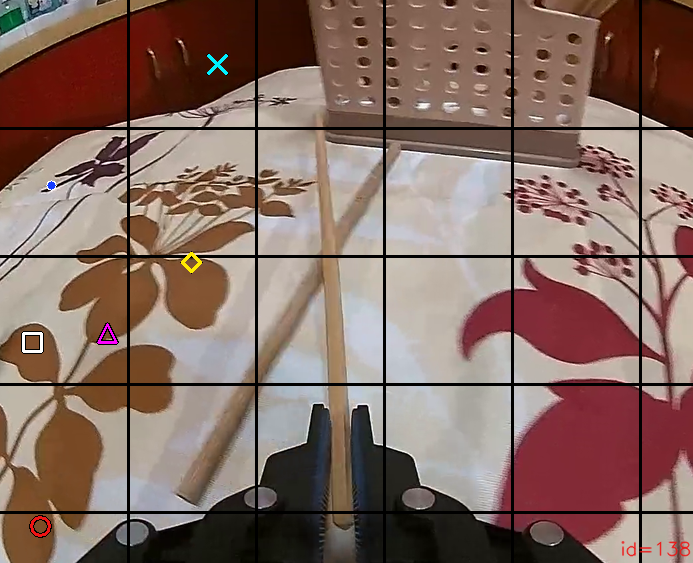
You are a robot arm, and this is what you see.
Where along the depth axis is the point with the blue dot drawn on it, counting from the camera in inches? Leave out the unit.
13.4
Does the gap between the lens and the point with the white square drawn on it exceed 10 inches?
no
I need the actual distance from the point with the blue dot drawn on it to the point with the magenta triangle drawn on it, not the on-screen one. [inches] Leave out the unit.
11.4
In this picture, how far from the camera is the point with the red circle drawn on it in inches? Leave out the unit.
3.9
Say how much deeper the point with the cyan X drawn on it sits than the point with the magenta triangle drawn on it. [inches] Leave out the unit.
22.9
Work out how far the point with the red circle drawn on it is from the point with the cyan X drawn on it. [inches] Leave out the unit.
34.1
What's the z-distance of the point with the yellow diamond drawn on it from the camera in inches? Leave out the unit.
7.9
